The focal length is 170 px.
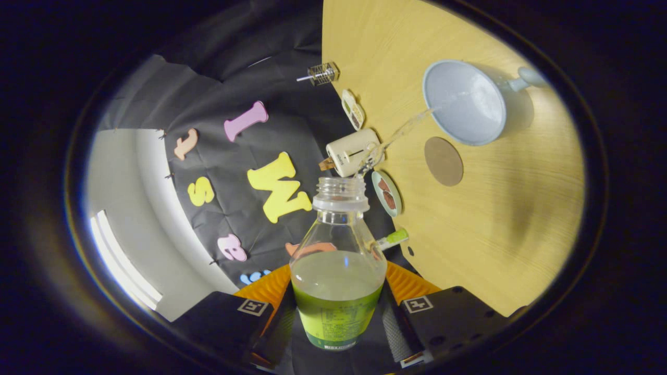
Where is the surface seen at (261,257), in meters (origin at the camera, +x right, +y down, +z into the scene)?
(-0.518, 0.515, 0.969)

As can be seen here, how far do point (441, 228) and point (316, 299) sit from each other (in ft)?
1.455

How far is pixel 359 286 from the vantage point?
8.2cm

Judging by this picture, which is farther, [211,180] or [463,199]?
[211,180]

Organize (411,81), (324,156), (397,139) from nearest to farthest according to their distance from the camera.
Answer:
1. (411,81)
2. (397,139)
3. (324,156)

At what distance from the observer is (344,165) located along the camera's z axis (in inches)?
20.29

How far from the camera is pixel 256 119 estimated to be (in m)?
0.751

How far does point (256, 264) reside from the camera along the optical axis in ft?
3.238

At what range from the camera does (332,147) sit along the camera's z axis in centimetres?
50.6

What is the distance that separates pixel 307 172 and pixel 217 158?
23.60 inches

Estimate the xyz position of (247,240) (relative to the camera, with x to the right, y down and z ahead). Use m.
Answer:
(-0.596, 0.378, 0.944)

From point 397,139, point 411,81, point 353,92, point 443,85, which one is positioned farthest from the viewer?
point 353,92

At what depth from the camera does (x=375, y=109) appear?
18.41 inches

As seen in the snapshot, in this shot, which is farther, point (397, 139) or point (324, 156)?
point (324, 156)

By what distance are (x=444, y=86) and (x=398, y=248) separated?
0.952 meters

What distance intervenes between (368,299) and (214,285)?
1875 millimetres

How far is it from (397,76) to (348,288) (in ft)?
1.347

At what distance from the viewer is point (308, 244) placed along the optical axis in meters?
0.099

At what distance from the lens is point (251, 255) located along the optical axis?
971 millimetres

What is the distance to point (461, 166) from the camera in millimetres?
241

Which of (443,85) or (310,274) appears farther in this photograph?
(443,85)

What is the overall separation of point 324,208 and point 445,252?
1.655 ft

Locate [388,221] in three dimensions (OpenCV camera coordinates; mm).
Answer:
(276, 192, 873)
